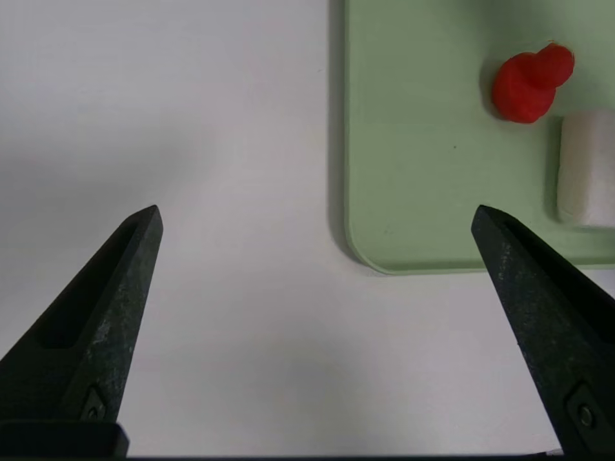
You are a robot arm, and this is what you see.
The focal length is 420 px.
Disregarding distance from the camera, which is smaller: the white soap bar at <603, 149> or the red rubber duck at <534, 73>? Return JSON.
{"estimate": "red rubber duck"}

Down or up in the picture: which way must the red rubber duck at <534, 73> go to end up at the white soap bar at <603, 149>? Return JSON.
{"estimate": "down"}

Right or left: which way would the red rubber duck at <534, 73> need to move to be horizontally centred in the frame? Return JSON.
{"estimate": "left"}

